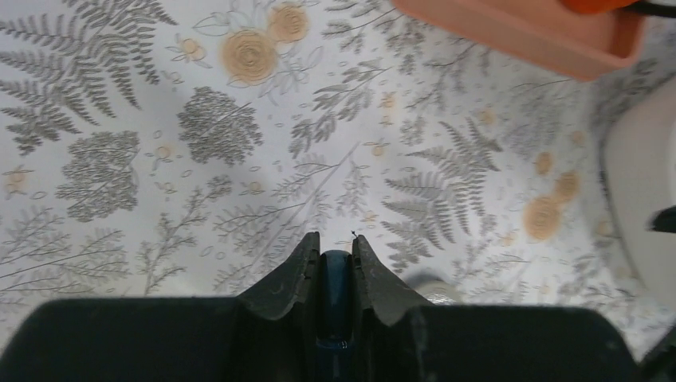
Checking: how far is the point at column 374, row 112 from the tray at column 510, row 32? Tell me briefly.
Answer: Approximately 12.8 centimeters.
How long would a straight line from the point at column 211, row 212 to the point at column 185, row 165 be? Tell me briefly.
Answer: Around 4.1 centimeters.
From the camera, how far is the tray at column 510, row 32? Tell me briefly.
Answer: Maybe 27.8 centimeters.
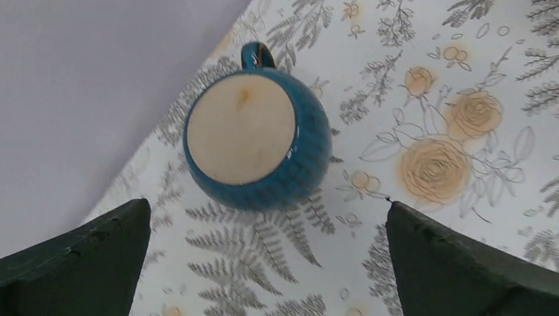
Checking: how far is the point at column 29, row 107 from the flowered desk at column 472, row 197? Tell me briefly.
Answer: Approximately 26.7 centimeters.
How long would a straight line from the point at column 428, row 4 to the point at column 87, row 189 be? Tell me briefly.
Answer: Around 27.8 centimeters.
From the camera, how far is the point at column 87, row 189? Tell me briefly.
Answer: Maybe 30.6 centimeters.
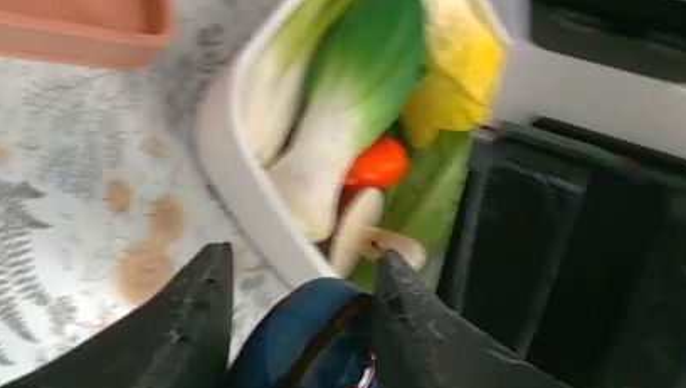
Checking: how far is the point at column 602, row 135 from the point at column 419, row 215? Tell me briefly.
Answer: Approximately 42.2 centimeters.
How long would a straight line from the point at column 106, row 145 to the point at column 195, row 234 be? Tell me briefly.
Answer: Around 8.8 centimeters.
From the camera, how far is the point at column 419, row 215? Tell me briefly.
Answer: Maybe 60.3 centimeters.
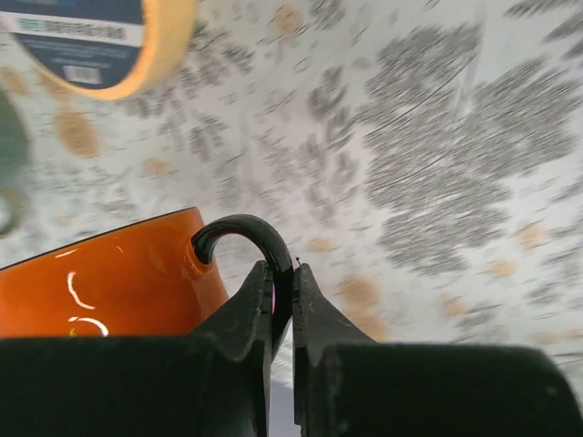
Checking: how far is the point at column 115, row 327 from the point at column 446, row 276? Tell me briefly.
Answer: Approximately 21.4 centimeters.
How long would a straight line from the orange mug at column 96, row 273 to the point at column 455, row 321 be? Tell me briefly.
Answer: Around 25.1 centimeters.
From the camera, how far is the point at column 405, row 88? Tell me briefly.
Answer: Maybe 20.3 centimeters.
